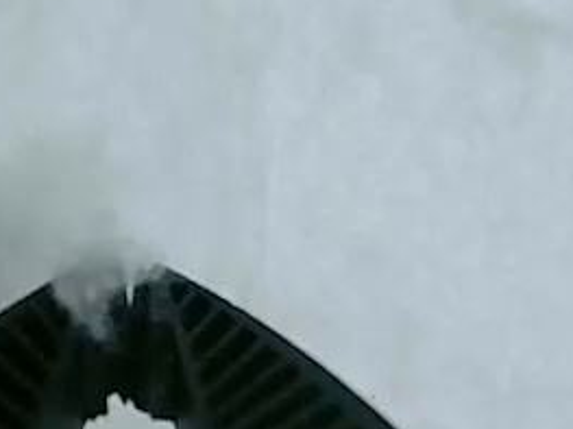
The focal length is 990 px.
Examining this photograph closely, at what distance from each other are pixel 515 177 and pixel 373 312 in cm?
3.2

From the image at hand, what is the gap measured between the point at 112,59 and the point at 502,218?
0.219 feet

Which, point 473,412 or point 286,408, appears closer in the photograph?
point 286,408

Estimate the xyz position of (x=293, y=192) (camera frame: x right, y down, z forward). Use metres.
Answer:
(0.001, -0.003, 0.147)

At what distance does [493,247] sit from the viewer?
160 millimetres

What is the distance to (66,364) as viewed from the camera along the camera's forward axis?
0.365ft

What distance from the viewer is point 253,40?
144mm

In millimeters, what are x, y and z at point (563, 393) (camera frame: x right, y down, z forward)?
(43, 28, 165)

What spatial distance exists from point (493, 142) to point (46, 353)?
8.1 cm

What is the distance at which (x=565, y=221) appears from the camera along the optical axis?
6.50 inches

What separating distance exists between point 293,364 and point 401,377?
0.047 m

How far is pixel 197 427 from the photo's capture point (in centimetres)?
10.4

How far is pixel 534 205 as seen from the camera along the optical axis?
16.3 centimetres

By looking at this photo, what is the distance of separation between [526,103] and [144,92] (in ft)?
0.205

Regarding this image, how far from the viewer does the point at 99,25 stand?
0.135m

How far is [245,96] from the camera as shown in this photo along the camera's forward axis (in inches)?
5.65

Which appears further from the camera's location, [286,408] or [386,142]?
[386,142]

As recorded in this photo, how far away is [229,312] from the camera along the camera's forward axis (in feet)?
0.392

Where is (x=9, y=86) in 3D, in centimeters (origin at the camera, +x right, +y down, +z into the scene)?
(-3.7, -1.7, 13.0)

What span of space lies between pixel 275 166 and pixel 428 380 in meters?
0.041
